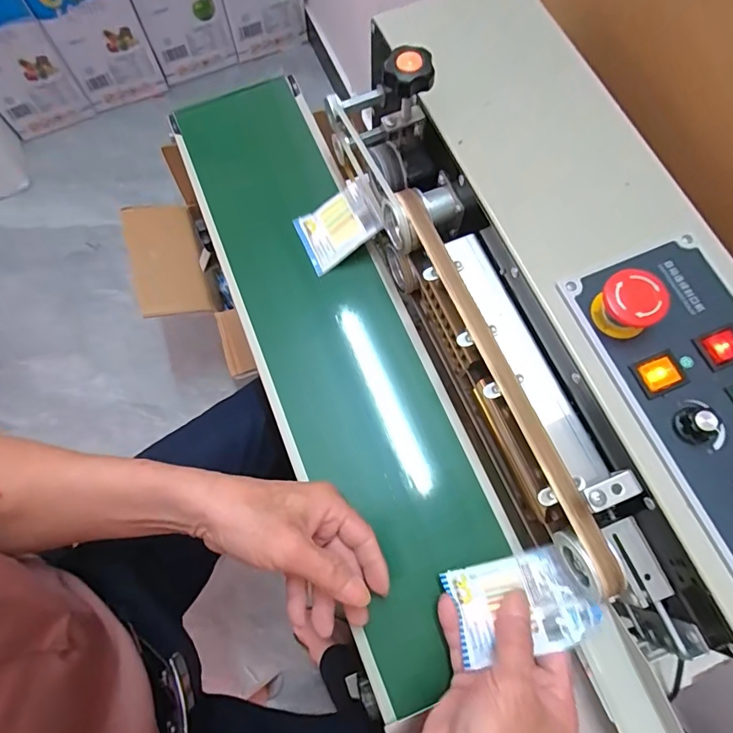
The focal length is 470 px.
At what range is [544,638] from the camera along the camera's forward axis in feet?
1.056

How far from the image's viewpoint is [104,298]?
1.148m

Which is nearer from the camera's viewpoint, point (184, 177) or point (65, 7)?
point (184, 177)

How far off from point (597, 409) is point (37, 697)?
0.372 meters

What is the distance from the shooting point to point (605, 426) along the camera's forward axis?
1.039 ft

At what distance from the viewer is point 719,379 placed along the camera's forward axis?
30.7cm

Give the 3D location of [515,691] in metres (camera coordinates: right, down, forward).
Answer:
(0.089, 0.195, 0.277)

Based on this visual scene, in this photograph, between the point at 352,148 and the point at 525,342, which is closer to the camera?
the point at 525,342

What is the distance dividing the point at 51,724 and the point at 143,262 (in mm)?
812

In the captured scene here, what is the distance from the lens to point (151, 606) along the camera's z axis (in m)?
0.485

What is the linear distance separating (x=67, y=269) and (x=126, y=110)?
51.4cm

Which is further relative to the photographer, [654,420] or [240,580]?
[240,580]

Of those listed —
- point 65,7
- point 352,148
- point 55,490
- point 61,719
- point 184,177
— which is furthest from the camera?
point 65,7

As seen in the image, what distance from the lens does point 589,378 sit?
318 mm

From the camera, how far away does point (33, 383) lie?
1.111 m

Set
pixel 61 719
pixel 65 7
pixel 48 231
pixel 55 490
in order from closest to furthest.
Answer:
pixel 61 719, pixel 55 490, pixel 65 7, pixel 48 231

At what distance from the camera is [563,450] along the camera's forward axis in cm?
32.6

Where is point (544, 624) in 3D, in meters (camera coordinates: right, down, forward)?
(0.124, 0.181, 0.326)

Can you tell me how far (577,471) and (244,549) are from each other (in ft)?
0.757

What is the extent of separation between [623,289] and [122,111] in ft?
4.984

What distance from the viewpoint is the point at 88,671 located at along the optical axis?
29.4cm

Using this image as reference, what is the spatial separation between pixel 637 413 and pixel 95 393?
1.152m

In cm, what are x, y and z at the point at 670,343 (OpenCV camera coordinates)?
(20.0, -1.5, 31.5)
